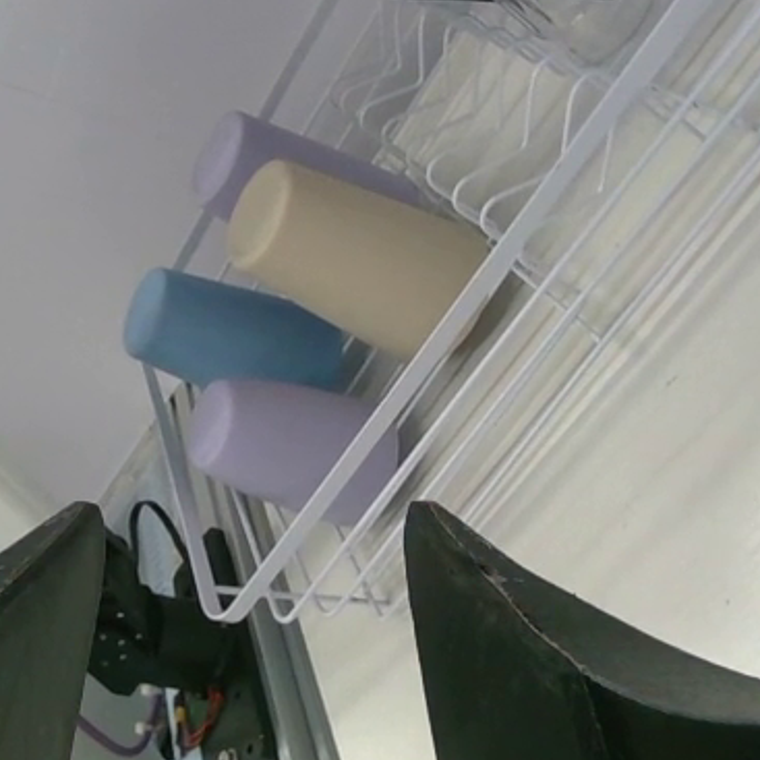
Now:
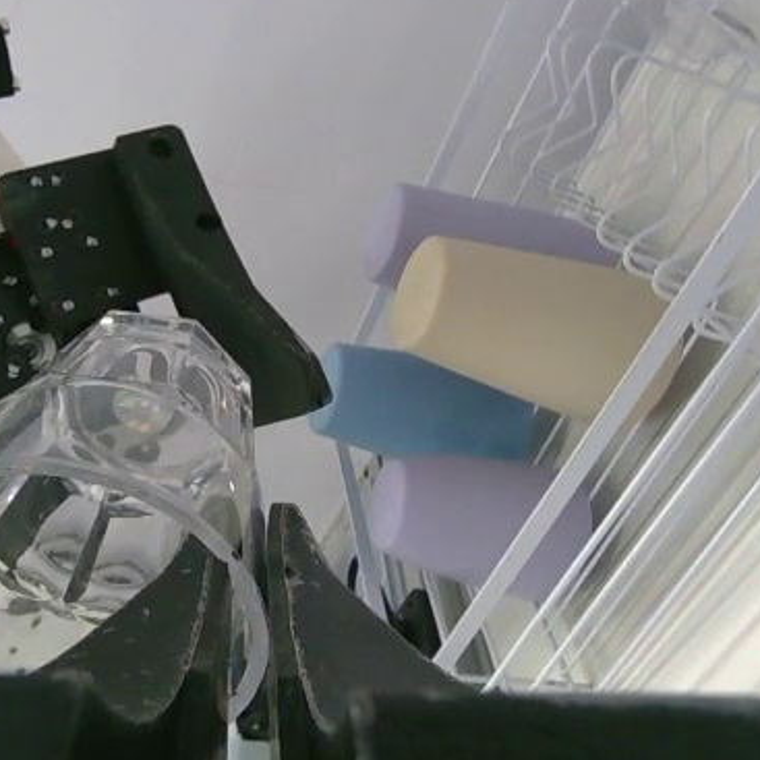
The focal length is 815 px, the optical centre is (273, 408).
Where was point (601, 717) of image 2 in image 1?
on the gripper
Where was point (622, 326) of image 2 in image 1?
[442, 263]
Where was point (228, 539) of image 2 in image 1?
moved
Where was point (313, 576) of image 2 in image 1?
on the gripper
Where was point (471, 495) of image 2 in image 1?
[293, 418]
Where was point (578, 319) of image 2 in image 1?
[405, 253]
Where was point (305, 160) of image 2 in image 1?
[130, 80]
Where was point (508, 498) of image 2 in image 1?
[327, 421]
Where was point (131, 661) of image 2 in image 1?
on the gripper
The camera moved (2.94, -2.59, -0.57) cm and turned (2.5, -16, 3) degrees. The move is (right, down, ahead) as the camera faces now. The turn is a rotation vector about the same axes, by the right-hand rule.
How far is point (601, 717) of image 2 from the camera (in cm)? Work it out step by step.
Same point in image 1: it moves with the camera, so can't triangulate
Estimated depth ≈ 3.3 cm
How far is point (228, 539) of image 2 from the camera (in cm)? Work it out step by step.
Same point in image 1: it moved, so can't triangulate
Estimated depth ≈ 11.8 cm
